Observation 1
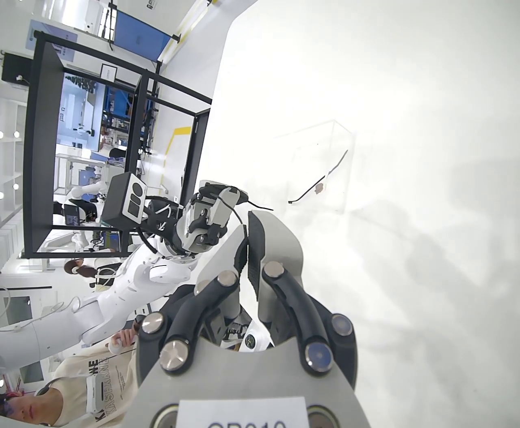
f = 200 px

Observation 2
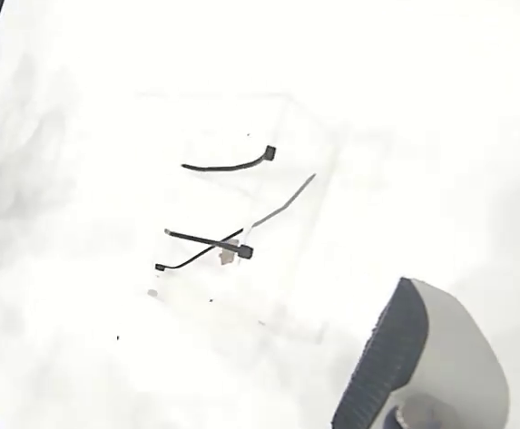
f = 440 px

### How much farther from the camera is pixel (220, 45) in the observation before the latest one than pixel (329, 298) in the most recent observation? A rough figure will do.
186 centimetres.

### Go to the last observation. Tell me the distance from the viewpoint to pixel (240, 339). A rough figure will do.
Approximately 21 centimetres.

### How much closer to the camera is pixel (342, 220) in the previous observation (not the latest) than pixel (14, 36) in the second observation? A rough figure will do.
20 centimetres.

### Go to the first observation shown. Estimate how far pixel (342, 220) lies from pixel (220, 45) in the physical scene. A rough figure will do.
Approximately 263 centimetres.

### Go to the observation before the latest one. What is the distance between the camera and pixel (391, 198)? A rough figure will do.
Approximately 19 centimetres.

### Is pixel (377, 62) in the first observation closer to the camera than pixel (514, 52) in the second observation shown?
Nope.

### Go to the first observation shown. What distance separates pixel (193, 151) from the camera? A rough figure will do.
Approximately 124 centimetres.

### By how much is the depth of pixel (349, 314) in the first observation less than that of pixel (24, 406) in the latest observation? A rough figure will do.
9 centimetres.

